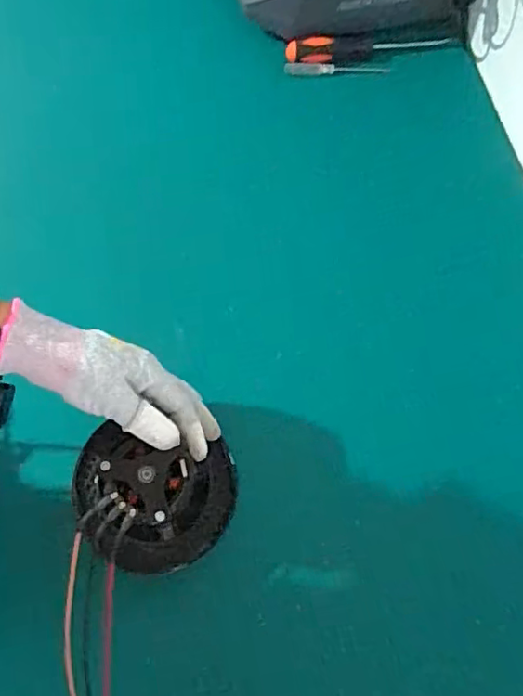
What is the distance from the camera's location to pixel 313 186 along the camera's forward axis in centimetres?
72.6

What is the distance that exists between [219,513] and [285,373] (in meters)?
0.346

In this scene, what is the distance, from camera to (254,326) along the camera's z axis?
31.66 inches

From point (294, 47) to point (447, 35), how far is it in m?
0.165

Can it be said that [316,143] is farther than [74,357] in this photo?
Yes

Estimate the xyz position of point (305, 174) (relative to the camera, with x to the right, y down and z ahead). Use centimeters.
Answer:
(5.1, -21.6, 72.1)

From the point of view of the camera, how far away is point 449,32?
0.644 metres

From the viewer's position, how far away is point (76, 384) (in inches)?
13.96

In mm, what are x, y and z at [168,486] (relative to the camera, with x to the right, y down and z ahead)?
(-66, 98, 394)

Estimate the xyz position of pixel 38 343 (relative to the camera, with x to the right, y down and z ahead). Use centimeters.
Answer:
(-13.9, -0.2, 34.0)

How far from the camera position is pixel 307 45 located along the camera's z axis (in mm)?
632

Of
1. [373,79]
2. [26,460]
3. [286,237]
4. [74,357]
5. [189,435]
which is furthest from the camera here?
[286,237]

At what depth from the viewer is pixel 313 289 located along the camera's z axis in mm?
771

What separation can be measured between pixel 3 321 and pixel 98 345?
6.3cm

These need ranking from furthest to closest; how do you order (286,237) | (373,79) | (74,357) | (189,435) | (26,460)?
(286,237), (373,79), (26,460), (189,435), (74,357)

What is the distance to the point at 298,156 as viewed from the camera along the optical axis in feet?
2.337

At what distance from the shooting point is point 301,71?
0.649 meters

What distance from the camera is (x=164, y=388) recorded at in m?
0.386

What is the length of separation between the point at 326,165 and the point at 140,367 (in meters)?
0.436

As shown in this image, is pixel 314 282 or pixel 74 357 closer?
pixel 74 357

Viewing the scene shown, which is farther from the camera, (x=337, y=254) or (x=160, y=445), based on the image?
(x=337, y=254)

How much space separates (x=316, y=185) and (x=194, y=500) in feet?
1.462

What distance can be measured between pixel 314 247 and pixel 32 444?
1.451 ft
